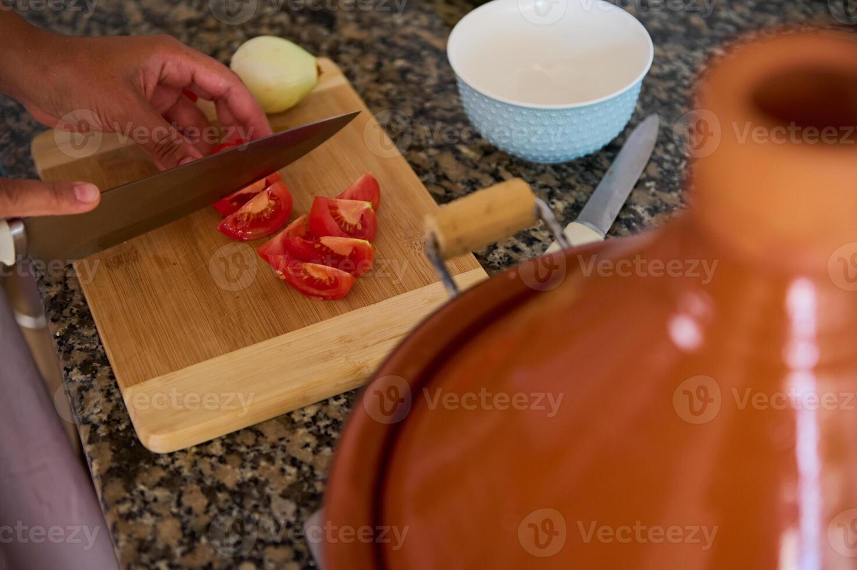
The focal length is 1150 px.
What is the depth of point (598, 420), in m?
0.438
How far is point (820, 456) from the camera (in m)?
0.427
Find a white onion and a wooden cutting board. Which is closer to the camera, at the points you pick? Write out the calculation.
White onion: pixel (275, 71), depth ≈ 82.8 cm
Wooden cutting board: pixel (234, 302), depth ≈ 71.6 cm
Comparison: 71.6 < 82.8
Answer: wooden cutting board
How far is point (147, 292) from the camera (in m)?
0.729
